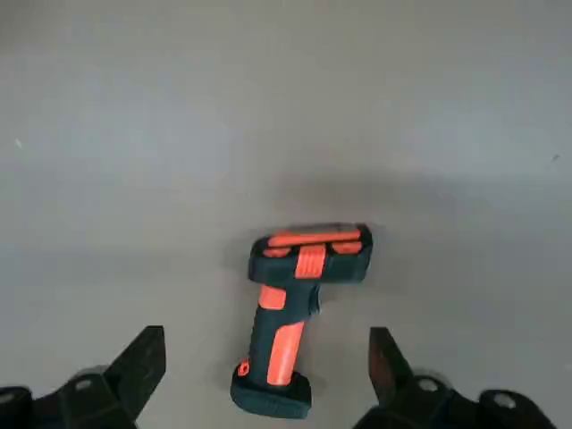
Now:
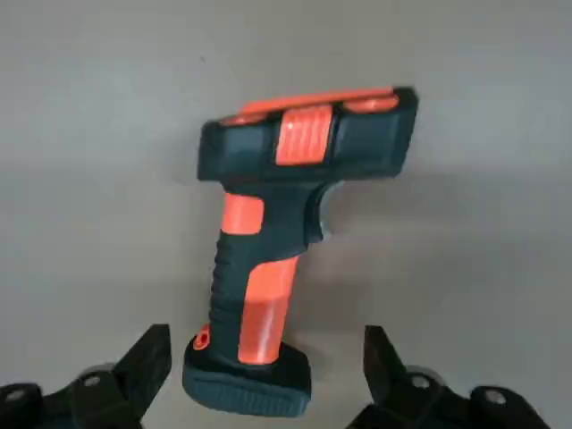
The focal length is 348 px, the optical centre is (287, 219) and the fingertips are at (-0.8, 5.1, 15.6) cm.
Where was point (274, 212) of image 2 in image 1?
[292, 297]
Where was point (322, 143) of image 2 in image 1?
[320, 268]
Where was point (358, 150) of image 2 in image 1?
[339, 273]
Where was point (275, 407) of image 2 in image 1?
[289, 412]
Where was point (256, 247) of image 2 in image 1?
[280, 316]
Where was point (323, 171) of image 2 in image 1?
[320, 282]
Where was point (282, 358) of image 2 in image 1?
[294, 382]
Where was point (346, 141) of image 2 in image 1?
[333, 268]
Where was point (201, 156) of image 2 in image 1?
[251, 265]
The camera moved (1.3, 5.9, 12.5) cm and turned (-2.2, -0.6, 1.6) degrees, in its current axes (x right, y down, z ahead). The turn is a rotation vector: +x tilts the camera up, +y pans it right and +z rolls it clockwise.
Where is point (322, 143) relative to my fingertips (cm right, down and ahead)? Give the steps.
Match in image 1: (320, 268)
Lens distortion: small
With the camera's turn undone = (320, 268) rotated by (2.2, 0.6, -1.6) degrees = (325, 253)
Disparity in y = 253 − 143 = 110 px
Pixels from centre = 253 − 219 = 34 px
Depth = (focal length × move down − pixels from centre × move ahead) / disparity = (348 × 5.9 − 34 × 12.5) / 110 = (2053.2 − 425) / 110 = 1628.2 / 110 = 14.8 cm
Right of the camera = (x − centre x) × depth / focal length = (322 − 287) × 14.8 / 348 = 1.5 cm
Down from the camera = (y − centre y) × depth / focal length = (143 − 219) × 14.8 / 348 = -3.2 cm
From the fingertips = (right, down, depth) − fingertips = (1.5, -3.2, 14.8) − (-0.8, 5.1, 15.6) = (2.3, -8.3, -0.8) cm
Between the fingers? no
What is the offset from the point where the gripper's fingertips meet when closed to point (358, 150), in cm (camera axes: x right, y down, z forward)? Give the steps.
Match in image 1: (339, 273)
Lens distortion: small
With the camera's turn undone = (339, 273) rotated by (2.2, 0.6, -1.6) degrees = (344, 258)
Disparity in y = 258 − 150 = 108 px
Pixels from centre = 258 − 219 = 39 px
Depth = (focal length × move down − pixels from centre × move ahead) / disparity = (348 × 5.9 − 39 × 12.5) / 108 = (2053.2 − 487.5) / 108 = 1565.7 / 108 = 14.5 cm
Right of the camera = (x − centre x) × depth / focal length = (358 − 287) × 14.5 / 348 = 3.0 cm
Down from the camera = (y − centre y) × depth / focal length = (150 − 219) × 14.5 / 348 = -2.9 cm
From the fingertips = (right, down, depth) − fingertips = (3.0, -2.9, 14.5) − (-0.8, 5.1, 15.6) = (3.8, -8.0, -1.1) cm
Between the fingers? no
